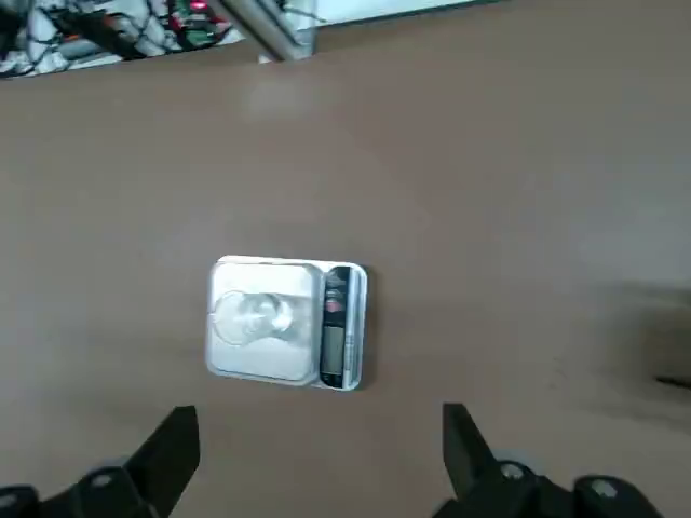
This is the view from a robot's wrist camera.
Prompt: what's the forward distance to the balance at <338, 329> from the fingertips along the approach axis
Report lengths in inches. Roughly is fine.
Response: 13

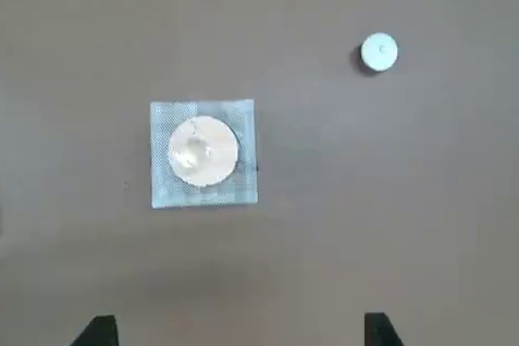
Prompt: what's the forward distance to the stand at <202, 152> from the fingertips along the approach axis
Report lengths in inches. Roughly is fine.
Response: 14

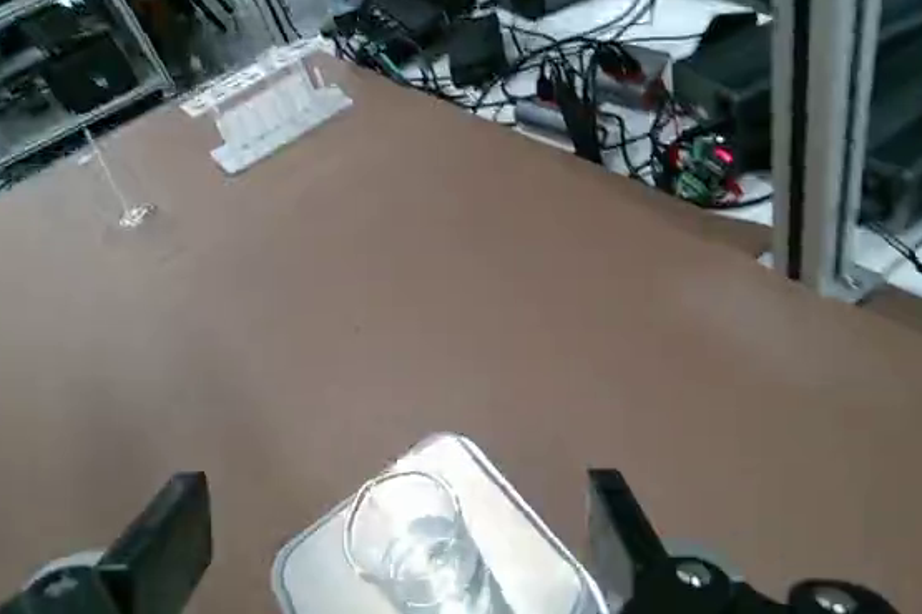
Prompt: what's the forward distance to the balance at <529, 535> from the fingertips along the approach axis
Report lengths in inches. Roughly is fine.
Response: 7

